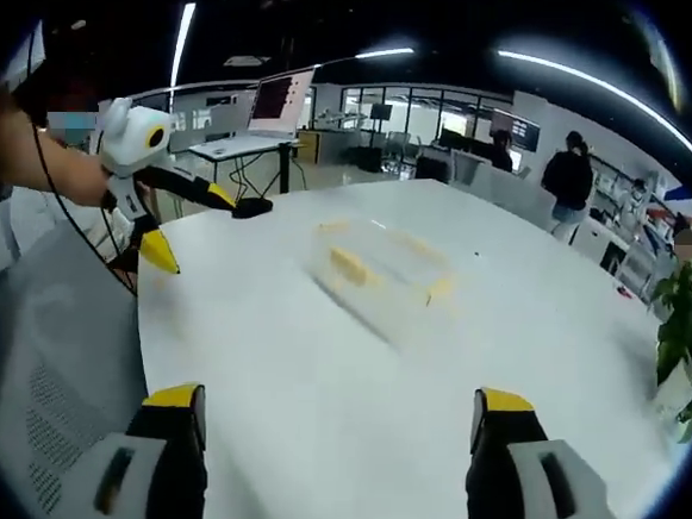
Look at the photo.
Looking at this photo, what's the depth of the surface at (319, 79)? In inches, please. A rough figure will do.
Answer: 195 in
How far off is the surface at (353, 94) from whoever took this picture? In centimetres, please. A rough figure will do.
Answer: 510 cm
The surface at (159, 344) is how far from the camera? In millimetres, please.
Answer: 218 mm
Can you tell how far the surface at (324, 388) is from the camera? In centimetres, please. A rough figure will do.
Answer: 21 cm
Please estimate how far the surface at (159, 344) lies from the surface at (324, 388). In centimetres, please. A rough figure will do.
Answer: 20 cm
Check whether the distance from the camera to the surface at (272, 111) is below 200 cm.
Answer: yes
